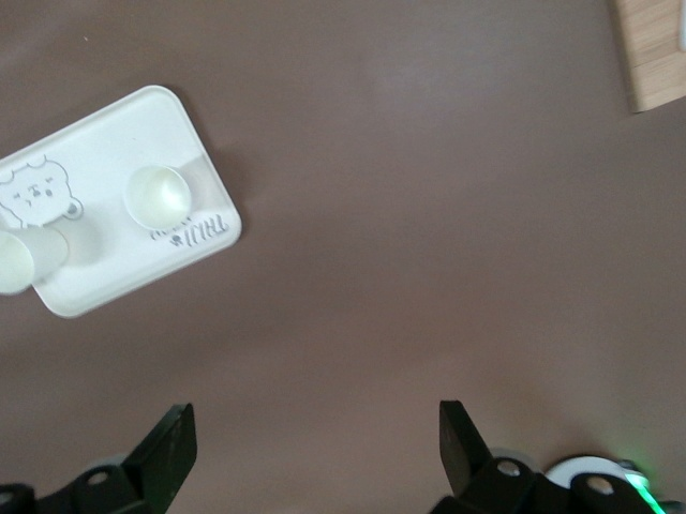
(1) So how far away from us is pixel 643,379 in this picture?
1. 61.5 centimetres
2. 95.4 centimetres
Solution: 1
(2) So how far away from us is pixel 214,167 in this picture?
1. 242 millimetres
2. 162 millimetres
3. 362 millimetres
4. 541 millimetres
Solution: 4
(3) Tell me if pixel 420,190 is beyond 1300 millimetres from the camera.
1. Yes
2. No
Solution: 2
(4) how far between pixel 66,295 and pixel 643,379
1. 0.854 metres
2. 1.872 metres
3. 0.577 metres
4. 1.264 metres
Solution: 1
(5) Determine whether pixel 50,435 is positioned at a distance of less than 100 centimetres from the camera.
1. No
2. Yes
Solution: 2
